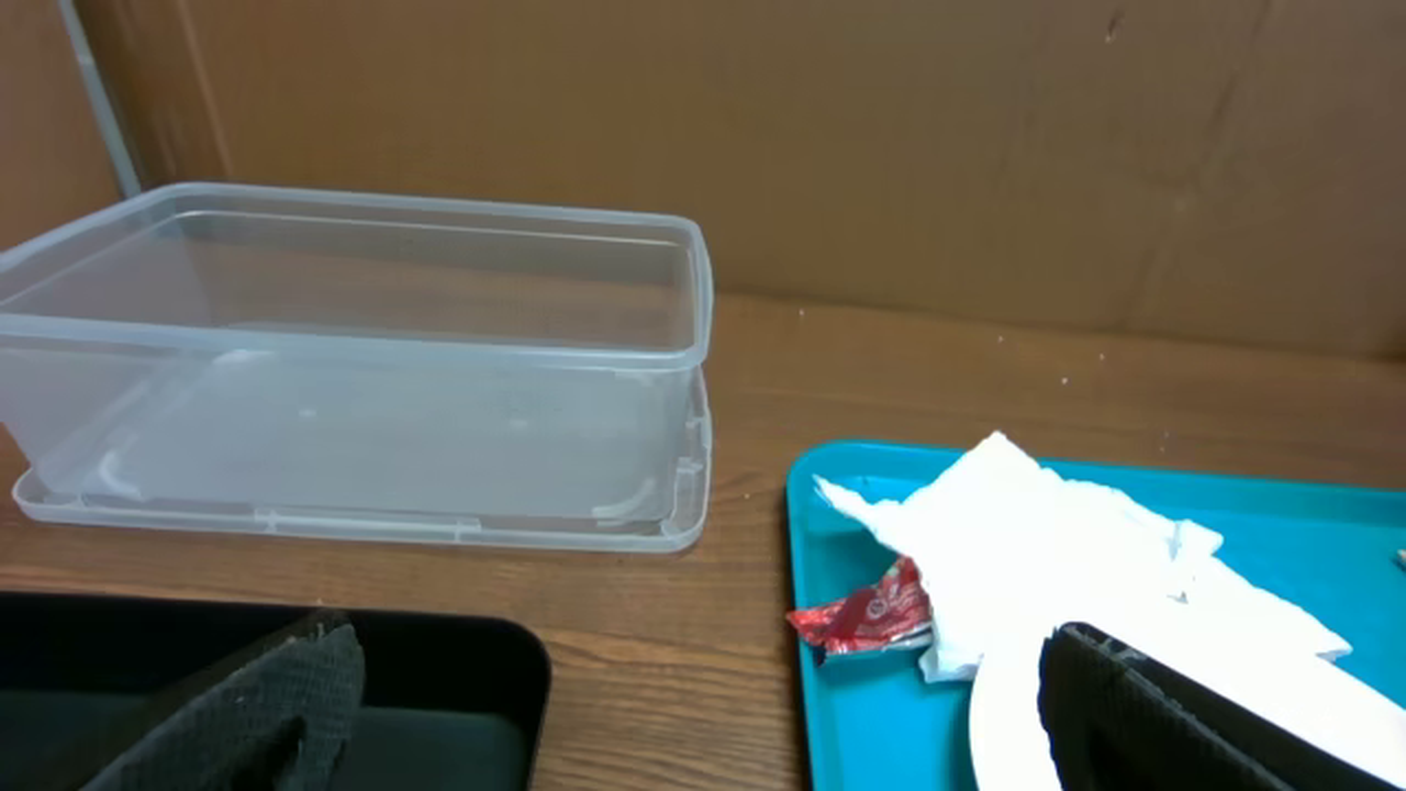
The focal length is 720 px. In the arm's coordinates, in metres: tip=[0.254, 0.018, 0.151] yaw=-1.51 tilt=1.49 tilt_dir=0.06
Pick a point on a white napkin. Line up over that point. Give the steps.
White napkin: pixel (1033, 546)
Where the gripper would land: below the picture
Error right in the picture ≈ 0.167 m
Error up in the picture ≈ 0.186 m
Picture right, in the arm's axes = (cos(yaw), sin(yaw)) = (cos(-1.51), sin(-1.51)) = (0.061, -0.998)
Picture up, in the arm's axes = (-sin(yaw), cos(yaw)) = (0.998, 0.061)
Move = error right × picture right + error up × picture up = 0.167 × (0.061, -0.998) + 0.186 × (0.998, 0.061) = (0.196, -0.155) m
Target = tip + move = (0.254, 0.018) + (0.196, -0.155) = (0.450, -0.137) m
Length of the move = √(0.196² + (-0.155)²) = 0.250 m
Already lined up (within 0.02 m)? 0.250 ≥ 0.02, so no
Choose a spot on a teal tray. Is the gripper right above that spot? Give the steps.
Teal tray: pixel (1314, 537)
Where the gripper would land: below the picture
Error right in the picture ≈ 0.348 m
Error up in the picture ≈ 0.230 m
Picture right, in the arm's axes = (cos(yaw), sin(yaw)) = (cos(-1.51), sin(-1.51)) = (0.061, -0.998)
Picture up, in the arm's axes = (-sin(yaw), cos(yaw)) = (0.998, 0.061)
Move = error right × picture right + error up × picture up = 0.348 × (0.061, -0.998) + 0.230 × (0.998, 0.061) = (0.251, -0.333) m
Target = tip + move = (0.254, 0.018) + (0.251, -0.333) = (0.505, -0.315) m
Length of the move = √(0.251² + (-0.333)²) = 0.417 m
Lined up (within 0.02 m)? 0.417 ≥ 0.02, so no
